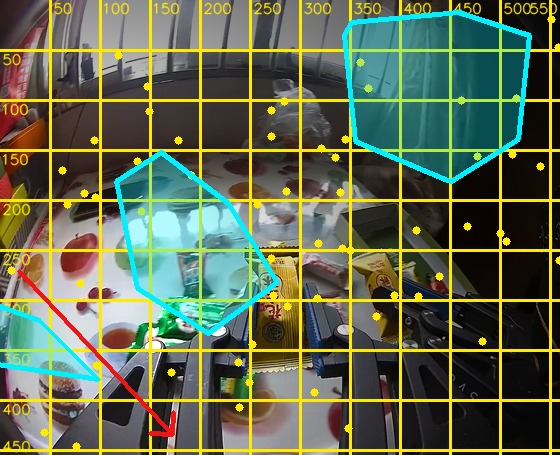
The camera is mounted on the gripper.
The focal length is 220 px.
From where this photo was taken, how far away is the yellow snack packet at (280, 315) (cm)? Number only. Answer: 10.8
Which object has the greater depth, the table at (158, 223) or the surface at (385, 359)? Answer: table at (158, 223)
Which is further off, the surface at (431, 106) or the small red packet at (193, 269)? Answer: surface at (431, 106)
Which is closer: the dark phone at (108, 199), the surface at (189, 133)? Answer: dark phone at (108, 199)
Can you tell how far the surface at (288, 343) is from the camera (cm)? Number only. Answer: 10.3
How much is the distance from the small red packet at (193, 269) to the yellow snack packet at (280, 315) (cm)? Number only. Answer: 15.9
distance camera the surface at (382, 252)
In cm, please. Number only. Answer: 16.8
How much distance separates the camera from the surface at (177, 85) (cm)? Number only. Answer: 40.0
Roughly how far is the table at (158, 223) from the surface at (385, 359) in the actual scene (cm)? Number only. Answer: 33.3
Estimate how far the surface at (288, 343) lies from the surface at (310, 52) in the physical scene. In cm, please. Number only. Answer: 72.4
